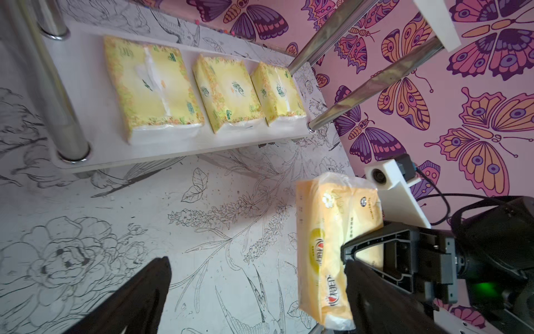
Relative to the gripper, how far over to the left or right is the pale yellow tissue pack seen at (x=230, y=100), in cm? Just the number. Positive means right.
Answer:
-4.7
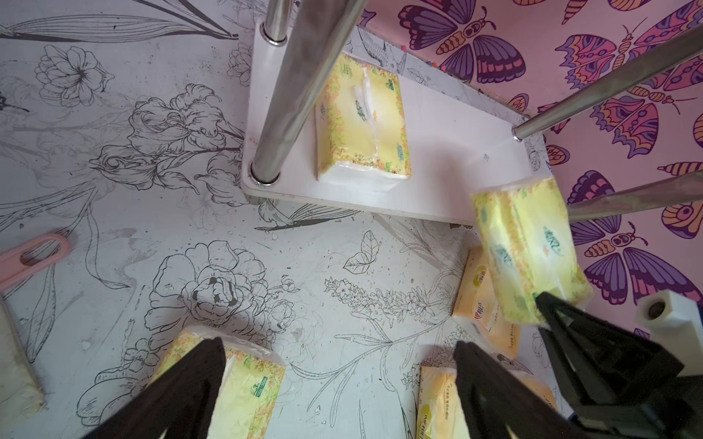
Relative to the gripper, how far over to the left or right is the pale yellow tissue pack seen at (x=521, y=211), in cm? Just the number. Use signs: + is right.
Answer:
16.4
